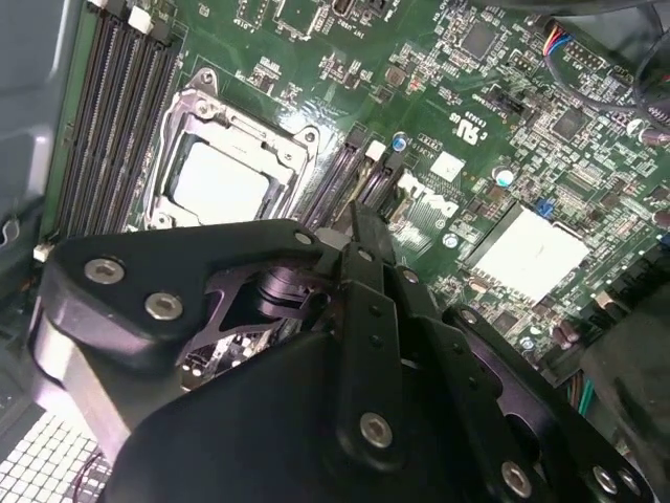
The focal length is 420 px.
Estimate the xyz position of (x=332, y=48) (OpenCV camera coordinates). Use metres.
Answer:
(0.000, -0.090, 0.186)

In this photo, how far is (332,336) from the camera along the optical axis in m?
0.091

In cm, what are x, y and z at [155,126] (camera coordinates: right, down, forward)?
(-9.0, -6.2, 20.9)

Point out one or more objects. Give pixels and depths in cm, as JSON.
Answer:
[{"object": "processor socket", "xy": [225, 173], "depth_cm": 21.3}]

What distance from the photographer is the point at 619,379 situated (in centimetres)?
19.8

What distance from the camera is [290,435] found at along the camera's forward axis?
0.065 m

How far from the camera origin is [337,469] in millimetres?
61

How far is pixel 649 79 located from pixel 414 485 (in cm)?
20.2

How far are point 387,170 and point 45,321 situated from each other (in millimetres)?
154

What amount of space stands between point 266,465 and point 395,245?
181 mm

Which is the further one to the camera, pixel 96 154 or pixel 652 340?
pixel 96 154

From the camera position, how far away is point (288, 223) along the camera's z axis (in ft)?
0.405

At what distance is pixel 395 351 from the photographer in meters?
0.086

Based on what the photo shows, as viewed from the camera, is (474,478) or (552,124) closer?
(474,478)

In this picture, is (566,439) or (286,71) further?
(286,71)

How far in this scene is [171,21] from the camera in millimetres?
186

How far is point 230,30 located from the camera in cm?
18.6

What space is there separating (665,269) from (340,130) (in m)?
0.183
